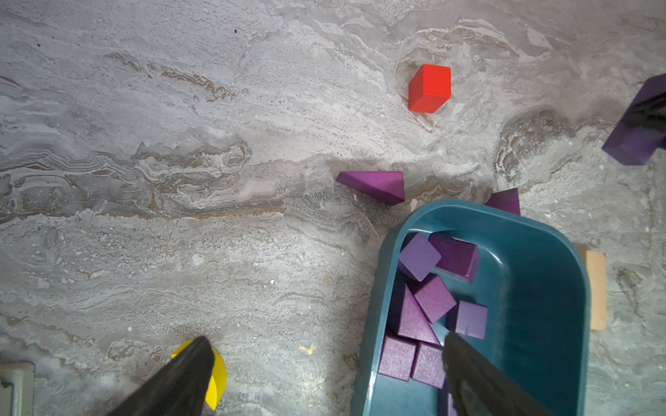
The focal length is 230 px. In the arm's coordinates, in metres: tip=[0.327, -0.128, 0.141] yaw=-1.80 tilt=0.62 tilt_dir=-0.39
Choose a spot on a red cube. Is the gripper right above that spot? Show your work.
Red cube: at (431, 81)
Going straight down, the gripper lands at: (312, 290)
Gap right in the image ≈ 0.110 m
Gap up in the image ≈ 0.183 m
Image right, in the arm's axes = (cos(yaw), sin(yaw)) = (cos(-1.80), sin(-1.80)) = (-0.227, -0.974)
Image up, in the arm's axes = (-sin(yaw), cos(yaw)) = (0.974, -0.227)
Move = gap right · image right + gap up · image up = 0.110 · (-0.227, -0.974) + 0.183 · (0.974, -0.227) = (0.153, -0.149) m
Target = tip + move = (0.327, -0.128) + (0.153, -0.149) = (0.480, -0.277) m
Distance to move = √(0.153² + (-0.149)²) = 0.214 m
Lined up (within 0.02 m)? 0.214 ≥ 0.02, so no
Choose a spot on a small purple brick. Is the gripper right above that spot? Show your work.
Small purple brick: at (419, 257)
Going straight down, the gripper lands at: (312, 290)
Gap right in the image ≈ 0.091 m
Gap up in the image ≈ 0.028 m
Image right, in the arm's axes = (cos(yaw), sin(yaw)) = (cos(-1.80), sin(-1.80)) = (-0.227, -0.974)
Image up, in the arm's axes = (-sin(yaw), cos(yaw)) = (0.974, -0.227)
Move = gap right · image right + gap up · image up = 0.091 · (-0.227, -0.974) + 0.028 · (0.974, -0.227) = (0.007, -0.095) m
Target = tip + move = (0.327, -0.128) + (0.007, -0.095) = (0.334, -0.223) m
Distance to move = √(0.007² + (-0.095)²) = 0.095 m
Lined up (within 0.02 m)? 0.095 ≥ 0.02, so no
